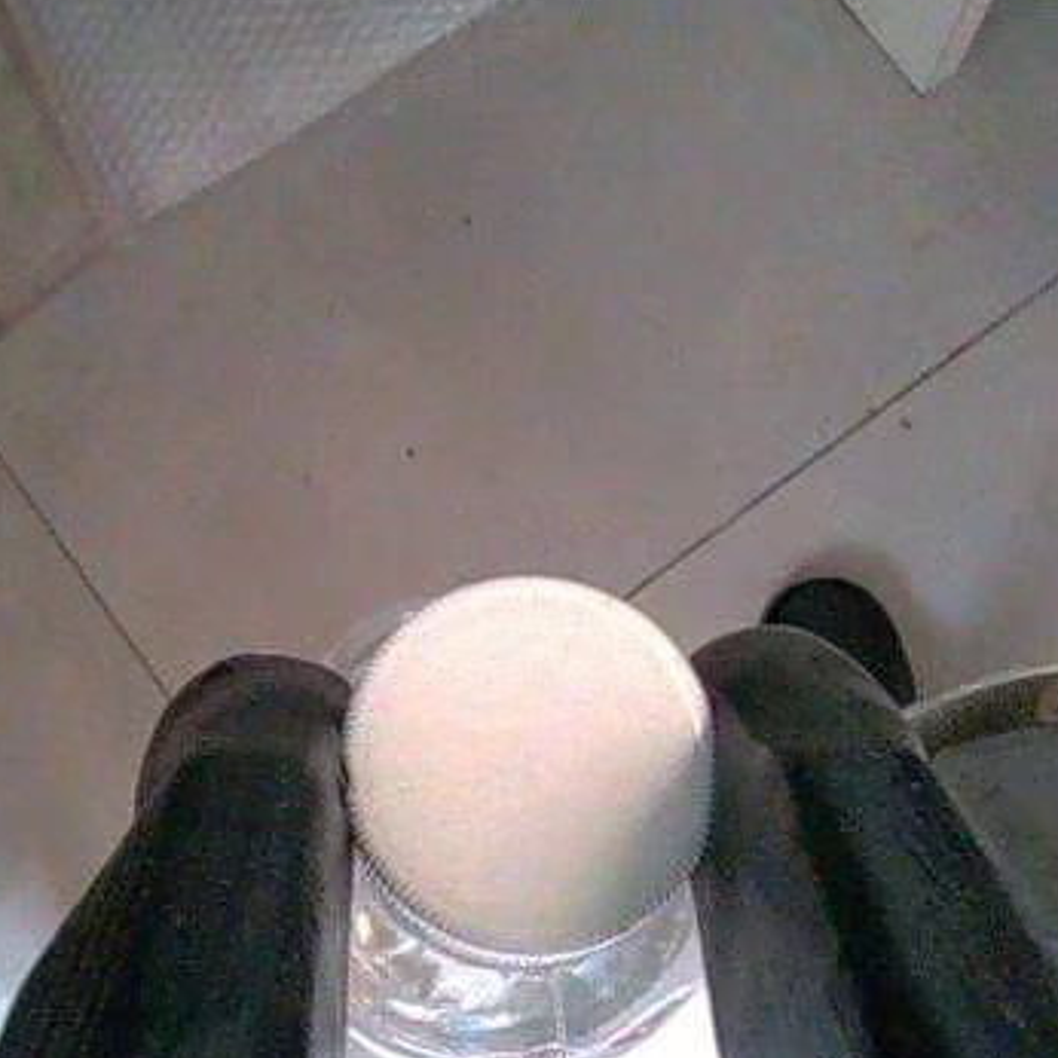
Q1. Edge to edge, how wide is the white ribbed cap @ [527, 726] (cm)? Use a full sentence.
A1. The width across the white ribbed cap @ [527, 726] works out to 2.6 cm.

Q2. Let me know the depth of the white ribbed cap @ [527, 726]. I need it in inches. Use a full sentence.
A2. The camera is separated from the white ribbed cap @ [527, 726] by 3.6 in.

